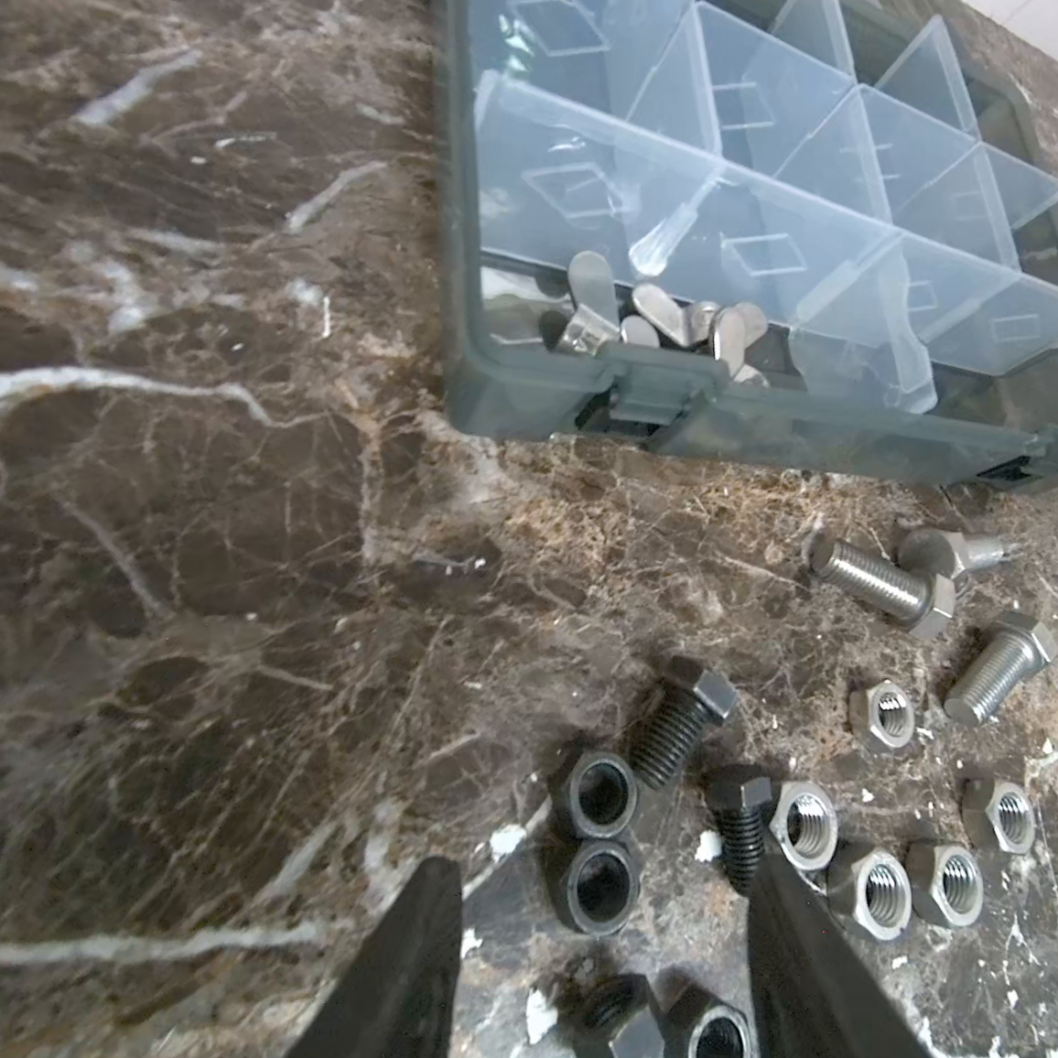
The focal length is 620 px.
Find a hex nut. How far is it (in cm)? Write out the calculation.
Location: (618, 1039)
Edge pixels: (573, 1043), (660, 1020)
Size in pixels = √((660 - 573)² + (1043 - 1020)²) = 90 px
True size ≈ 2.1 cm
Distance from the camera = focal length · true size / size in pixels = 620 · 2.1 / 90 = 14.5 cm
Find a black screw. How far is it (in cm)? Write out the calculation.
Location: (696, 703)
Edge pixels: (643, 781), (711, 669)
Size in pixels = √((711 - 643)² + (781 - 669)²) = 131 px
True size ≈ 3.5 cm
Distance from the camera = focal length · true size / size in pixels = 620 · 3.5 / 131 = 16.6 cm
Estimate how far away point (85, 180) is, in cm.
16.0
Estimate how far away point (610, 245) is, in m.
0.207
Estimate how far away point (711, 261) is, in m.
0.217
